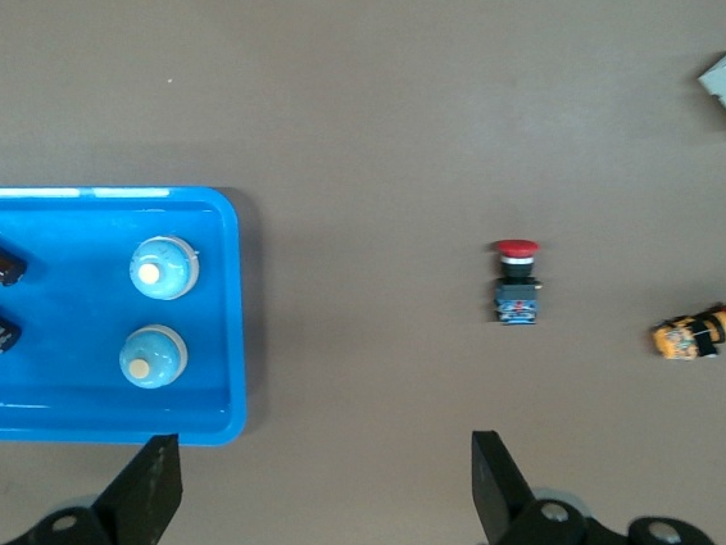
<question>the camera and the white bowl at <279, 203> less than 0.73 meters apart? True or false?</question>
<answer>I can't tell, because I don't see any white bowl.</answer>
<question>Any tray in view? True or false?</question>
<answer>true</answer>
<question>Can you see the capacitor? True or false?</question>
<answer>false</answer>
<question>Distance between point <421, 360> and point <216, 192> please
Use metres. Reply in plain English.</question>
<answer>0.261 meters or so.</answer>
